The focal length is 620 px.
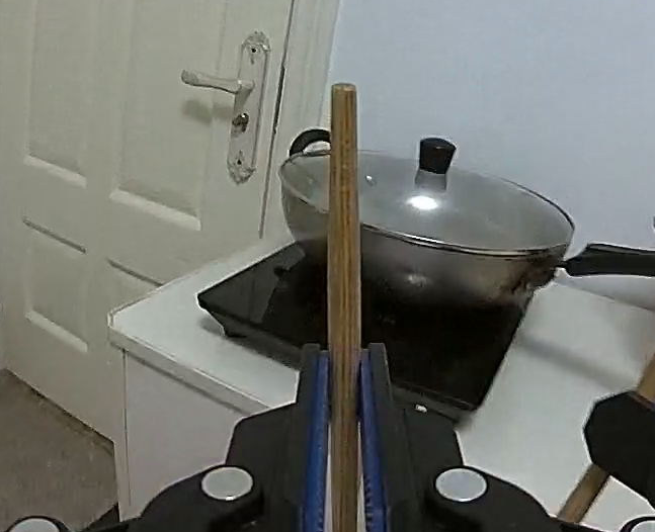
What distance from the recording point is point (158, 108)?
110.9 cm

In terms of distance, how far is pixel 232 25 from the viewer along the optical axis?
983 millimetres

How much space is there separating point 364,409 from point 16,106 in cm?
146.0

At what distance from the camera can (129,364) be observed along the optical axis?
23.03 inches

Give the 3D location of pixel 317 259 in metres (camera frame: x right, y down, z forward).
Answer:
(-0.010, -0.007, 0.630)

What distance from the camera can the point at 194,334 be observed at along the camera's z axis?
597 mm

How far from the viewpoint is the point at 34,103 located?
1271 millimetres

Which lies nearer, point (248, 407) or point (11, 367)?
point (248, 407)

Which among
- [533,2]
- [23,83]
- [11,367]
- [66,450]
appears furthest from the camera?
[11,367]

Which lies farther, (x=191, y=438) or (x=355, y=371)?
(x=191, y=438)

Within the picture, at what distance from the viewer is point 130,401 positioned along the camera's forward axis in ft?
1.976

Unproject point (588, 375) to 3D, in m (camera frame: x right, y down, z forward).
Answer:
(0.280, 0.123, 0.629)

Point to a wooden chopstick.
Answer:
(345, 232)

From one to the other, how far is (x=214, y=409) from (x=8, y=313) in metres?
1.255

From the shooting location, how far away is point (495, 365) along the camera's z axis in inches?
21.50

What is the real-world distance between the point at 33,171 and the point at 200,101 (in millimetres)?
544

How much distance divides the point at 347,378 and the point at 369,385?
0.015 metres

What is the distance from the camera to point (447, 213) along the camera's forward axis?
624 mm
